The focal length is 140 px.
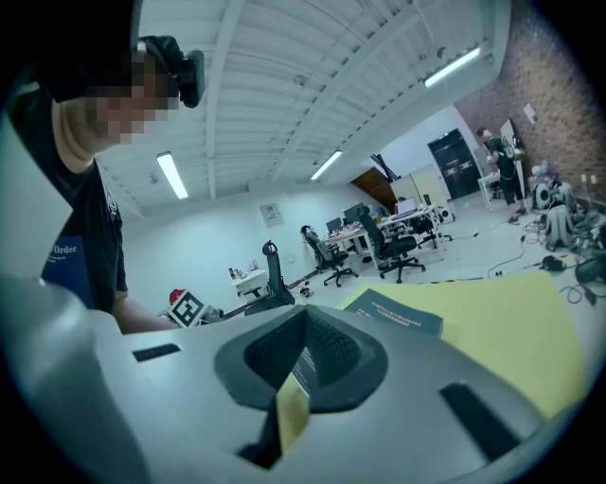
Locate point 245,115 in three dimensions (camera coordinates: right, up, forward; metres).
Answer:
(-0.858, 1.762, 1.608)

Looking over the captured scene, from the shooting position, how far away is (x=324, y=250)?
8.300ft

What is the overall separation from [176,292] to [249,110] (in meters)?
3.424

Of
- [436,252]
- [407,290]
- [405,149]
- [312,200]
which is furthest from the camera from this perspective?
[405,149]

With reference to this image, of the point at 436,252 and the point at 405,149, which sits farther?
the point at 405,149

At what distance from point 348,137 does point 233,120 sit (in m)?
2.721

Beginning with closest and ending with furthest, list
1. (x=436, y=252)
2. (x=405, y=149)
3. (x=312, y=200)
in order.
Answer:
(x=436, y=252)
(x=312, y=200)
(x=405, y=149)

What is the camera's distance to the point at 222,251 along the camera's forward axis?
9.696 feet

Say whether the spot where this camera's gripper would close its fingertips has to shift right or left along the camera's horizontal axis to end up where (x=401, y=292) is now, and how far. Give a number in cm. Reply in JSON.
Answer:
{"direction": "right", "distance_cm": 31.6}

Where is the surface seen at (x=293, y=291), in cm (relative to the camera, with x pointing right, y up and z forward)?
(-27.4, -124.0, 312.9)

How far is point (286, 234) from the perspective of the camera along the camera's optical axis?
3.681 m

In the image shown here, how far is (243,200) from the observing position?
3.418 meters

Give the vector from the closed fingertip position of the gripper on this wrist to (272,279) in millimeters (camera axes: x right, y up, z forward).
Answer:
(-388, -454, 1551)

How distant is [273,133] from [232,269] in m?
2.851

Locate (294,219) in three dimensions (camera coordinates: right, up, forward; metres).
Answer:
(-0.278, 0.483, 3.889)

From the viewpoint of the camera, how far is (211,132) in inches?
56.04

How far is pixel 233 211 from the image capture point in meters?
3.252

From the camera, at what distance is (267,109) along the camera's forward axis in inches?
64.58

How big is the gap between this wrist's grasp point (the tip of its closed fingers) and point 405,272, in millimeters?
2267

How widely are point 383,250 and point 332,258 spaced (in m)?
0.885

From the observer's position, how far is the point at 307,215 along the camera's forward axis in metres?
4.107

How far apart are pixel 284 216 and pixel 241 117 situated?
8.140 feet

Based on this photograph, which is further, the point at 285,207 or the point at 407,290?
the point at 285,207

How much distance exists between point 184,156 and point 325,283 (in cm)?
340.2

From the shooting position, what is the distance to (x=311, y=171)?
168.29 inches

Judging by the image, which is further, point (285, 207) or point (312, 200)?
point (312, 200)

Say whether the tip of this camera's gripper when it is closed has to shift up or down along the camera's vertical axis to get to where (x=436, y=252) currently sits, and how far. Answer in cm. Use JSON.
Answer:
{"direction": "down", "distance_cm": 19.9}
